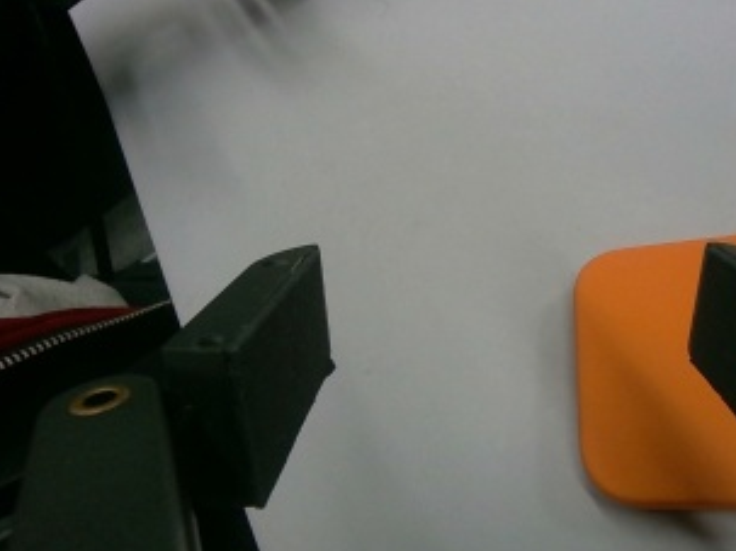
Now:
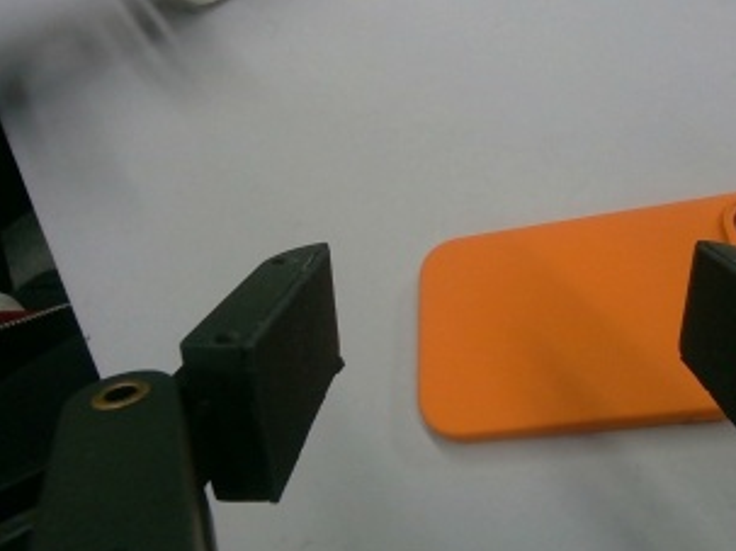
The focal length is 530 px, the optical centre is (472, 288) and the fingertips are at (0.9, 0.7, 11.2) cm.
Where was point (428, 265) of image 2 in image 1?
[583, 281]
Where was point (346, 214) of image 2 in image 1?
[473, 215]
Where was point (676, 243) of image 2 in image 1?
out of view
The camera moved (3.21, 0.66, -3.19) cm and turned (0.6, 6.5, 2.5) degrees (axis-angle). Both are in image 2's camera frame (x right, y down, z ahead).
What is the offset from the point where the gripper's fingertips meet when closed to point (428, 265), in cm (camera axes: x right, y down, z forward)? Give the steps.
In image 1: (583, 281)
Lens distortion: small
Corrected for the turn = (583, 281) rotated by (-0.6, -6.5, -2.5) degrees = (521, 283)
Parallax in x = 521 - 428 = 93 px
Pixels from centre = 521 - 472 = 49 px
Depth = (focal length × move right - pixels from centre × move ahead) / parallax = (530 × 3.21 - 49 × (-3.19)) / 93 = (1701.3 - (-156.31)) / 93 = 1857.61 / 93 = 20.0 cm
Right of the camera = (x - centre x) × depth / focal length = (428 - 472) × 20.0 / 530 = -1.7 cm
Down from the camera = (y - centre y) × depth / focal length = (265 - 288) × 20.0 / 530 = -0.9 cm
From the fingertips = (right, down, depth) - fingertips = (-1.7, -0.9, 20.0) - (0.9, 0.7, 11.2) = (-2.6, -1.6, 8.8) cm
Would the fingertips close on that exact spot? no
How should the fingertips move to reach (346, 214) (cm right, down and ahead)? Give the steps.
In image 1: (473, 215)
Lens distortion: small
Corrected for the turn = (473, 215) rotated by (-0.6, -6.5, -2.5) degrees = (410, 222)
Parallax in x = 410 - 346 = 64 px
Pixels from centre = 410 - 472 = -62 px
Depth = (focal length × move right - pixels from centre × move ahead) / parallax = (530 × 3.21 - (-62) × (-3.19)) / 64 = (1701.3 - 197.78) / 64 = 1503.52 / 64 = 23.5 cm
Right of the camera = (x - centre x) × depth / focal length = (346 - 472) × 23.5 / 530 = -5.6 cm
Down from the camera = (y - centre y) × depth / focal length = (214 - 288) × 23.5 / 530 = -3.3 cm
From the fingertips = (right, down, depth) - fingertips = (-5.6, -3.3, 23.5) - (0.9, 0.7, 11.2) = (-6.5, -4.0, 12.3) cm
Would the fingertips close on that exact spot? no
